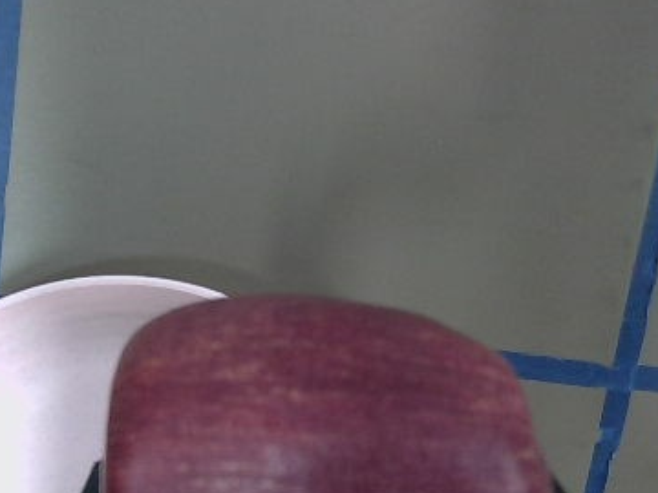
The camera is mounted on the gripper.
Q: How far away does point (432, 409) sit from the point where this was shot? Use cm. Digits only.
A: 12.2
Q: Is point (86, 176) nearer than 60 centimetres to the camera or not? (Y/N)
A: Y
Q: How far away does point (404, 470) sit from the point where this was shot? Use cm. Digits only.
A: 11.6
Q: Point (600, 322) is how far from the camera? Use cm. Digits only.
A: 33.4
